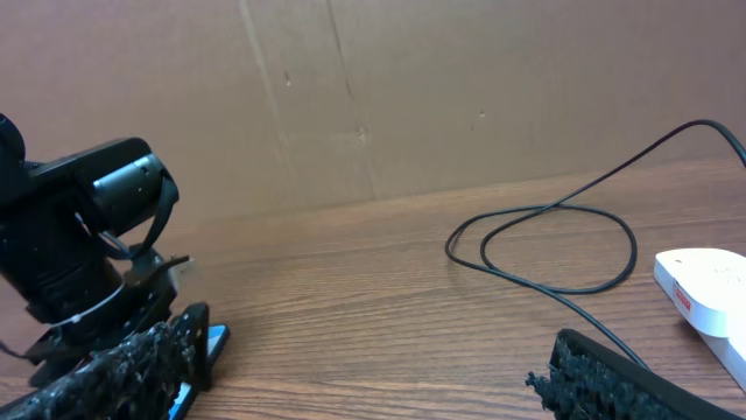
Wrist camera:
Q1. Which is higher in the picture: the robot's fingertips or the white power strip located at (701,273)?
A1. The white power strip located at (701,273) is higher in the picture.

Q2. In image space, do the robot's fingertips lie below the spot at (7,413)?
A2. No.

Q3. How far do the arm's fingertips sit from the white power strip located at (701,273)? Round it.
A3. Looks like 0.32 meters.

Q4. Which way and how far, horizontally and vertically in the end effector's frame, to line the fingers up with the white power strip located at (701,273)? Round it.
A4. You'd move 0.25 meters right and 0.09 meters down.

